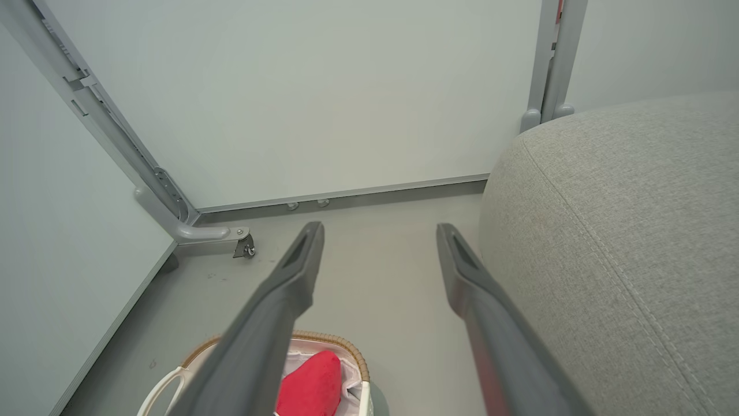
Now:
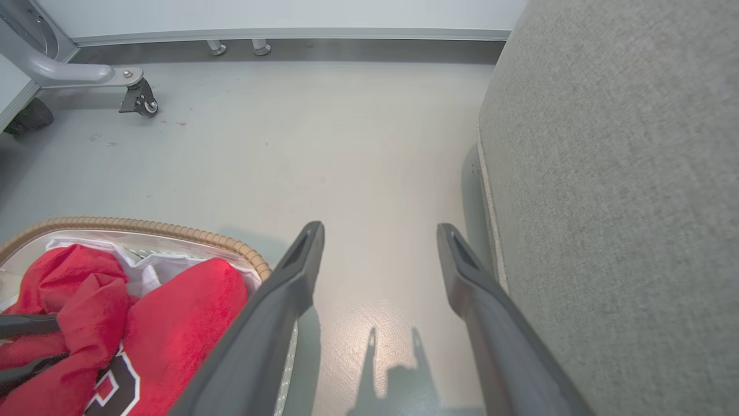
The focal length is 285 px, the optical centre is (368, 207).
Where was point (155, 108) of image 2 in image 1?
[254, 252]
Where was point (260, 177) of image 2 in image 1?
[331, 296]
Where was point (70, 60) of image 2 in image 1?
[194, 223]
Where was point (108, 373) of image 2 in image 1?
out of view
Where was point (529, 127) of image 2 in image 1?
[497, 252]
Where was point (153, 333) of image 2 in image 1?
[295, 398]
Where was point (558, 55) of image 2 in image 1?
[500, 217]
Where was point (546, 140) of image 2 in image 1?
[504, 261]
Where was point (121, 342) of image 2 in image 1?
[274, 406]
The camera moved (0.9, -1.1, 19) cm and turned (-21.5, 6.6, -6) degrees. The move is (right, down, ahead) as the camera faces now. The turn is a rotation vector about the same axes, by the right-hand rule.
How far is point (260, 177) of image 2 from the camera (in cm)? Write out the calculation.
Same point in image 1: (331, 296)
Lens distortion: small
Corrected for the turn = (331, 296) rotated by (21.5, -6.6, 6) degrees = (295, 181)
Parallax in x = 295 − 260 = 35 px
Pixels from centre = 295 − 368 = -73 px
Depth = (focal length × move right − pixels from centre × move ahead) / parallax = (285 × 0.9 − (-73) × 19) / 35 = (256.5 − (-1387)) / 35 = 1643.5 / 35 = 47.0 cm
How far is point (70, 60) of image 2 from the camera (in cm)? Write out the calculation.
Same point in image 1: (194, 223)
Lens distortion: too large to triangulate
Depth by eye ≈ 57.1 cm
